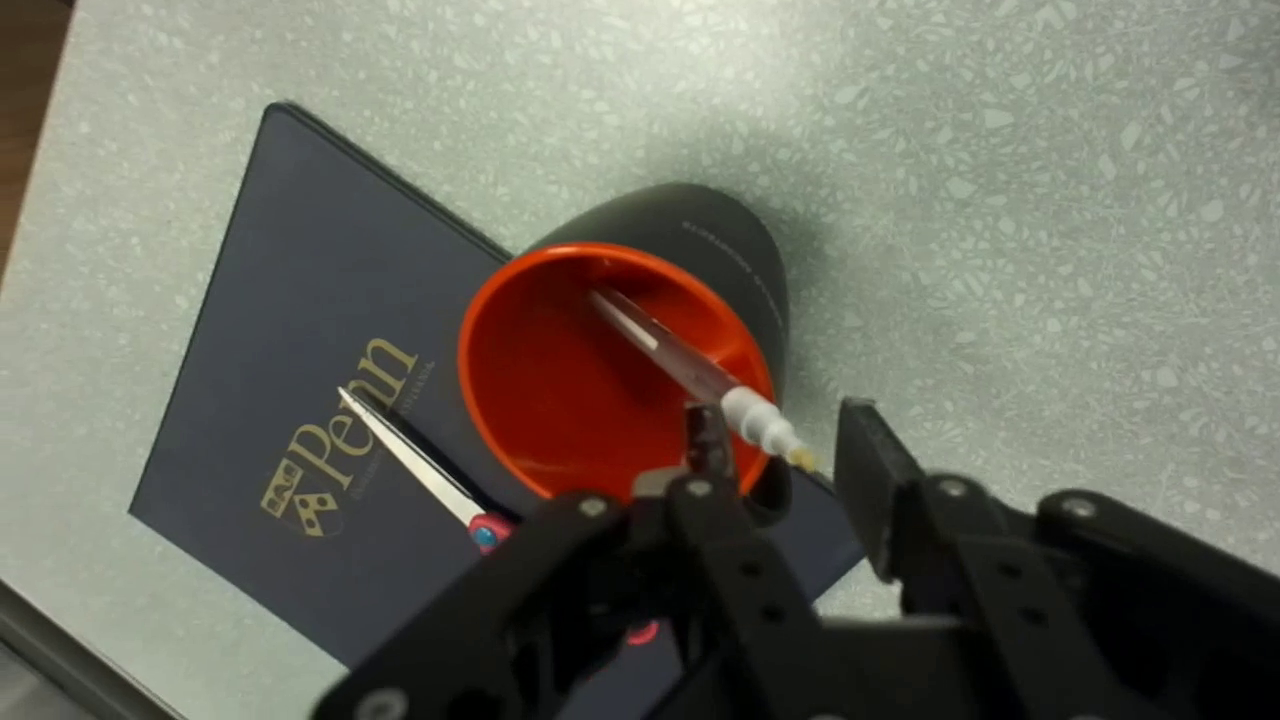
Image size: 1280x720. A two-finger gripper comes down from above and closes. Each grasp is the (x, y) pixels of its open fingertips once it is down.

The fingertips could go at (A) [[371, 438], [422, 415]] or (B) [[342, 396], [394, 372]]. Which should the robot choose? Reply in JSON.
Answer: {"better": "A", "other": "off_balance"}

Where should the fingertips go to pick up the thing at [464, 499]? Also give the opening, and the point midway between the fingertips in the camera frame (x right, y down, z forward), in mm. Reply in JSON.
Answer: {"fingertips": [[405, 477], [442, 435]], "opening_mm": 33, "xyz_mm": [-98, 42, 329]}

